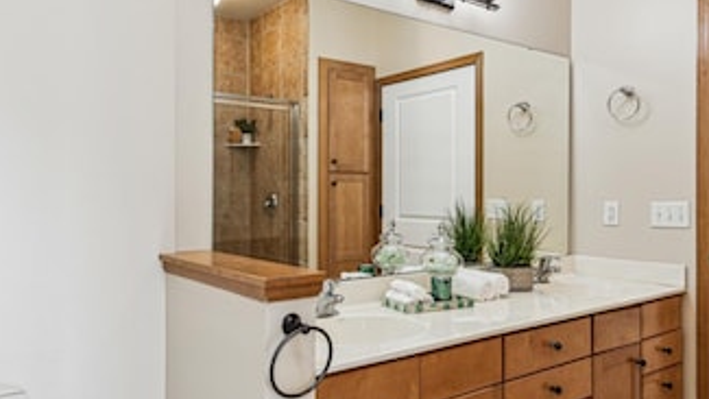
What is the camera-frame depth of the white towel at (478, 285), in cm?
239.1
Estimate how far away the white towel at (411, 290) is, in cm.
219.3
